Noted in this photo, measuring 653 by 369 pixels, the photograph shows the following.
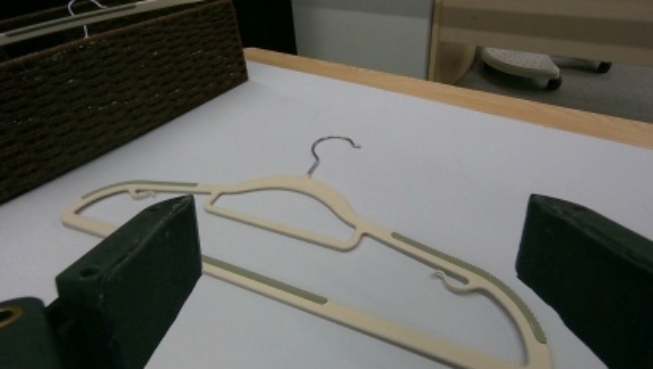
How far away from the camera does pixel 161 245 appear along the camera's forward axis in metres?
0.07

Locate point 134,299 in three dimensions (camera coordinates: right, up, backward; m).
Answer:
(-0.036, -0.021, -0.064)

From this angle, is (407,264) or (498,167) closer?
(407,264)

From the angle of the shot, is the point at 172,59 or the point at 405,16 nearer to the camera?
the point at 172,59

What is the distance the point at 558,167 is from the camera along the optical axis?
32.1 centimetres

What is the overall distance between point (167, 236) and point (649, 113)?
76.56 inches

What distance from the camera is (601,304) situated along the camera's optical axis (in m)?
0.07

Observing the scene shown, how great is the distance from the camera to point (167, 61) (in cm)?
43.8

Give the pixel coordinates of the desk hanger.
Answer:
[324,226]

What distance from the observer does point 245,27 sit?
1.35 meters

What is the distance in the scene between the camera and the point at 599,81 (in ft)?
5.48

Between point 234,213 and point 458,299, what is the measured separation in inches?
7.81

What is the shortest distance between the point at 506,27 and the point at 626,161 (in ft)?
3.83

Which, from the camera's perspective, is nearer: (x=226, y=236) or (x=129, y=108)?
(x=226, y=236)

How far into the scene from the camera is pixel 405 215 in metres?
0.29

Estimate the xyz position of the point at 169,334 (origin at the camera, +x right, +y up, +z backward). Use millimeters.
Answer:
(-105, -101, -230)

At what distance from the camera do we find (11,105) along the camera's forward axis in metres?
0.34

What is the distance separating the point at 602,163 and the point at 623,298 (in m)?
0.33
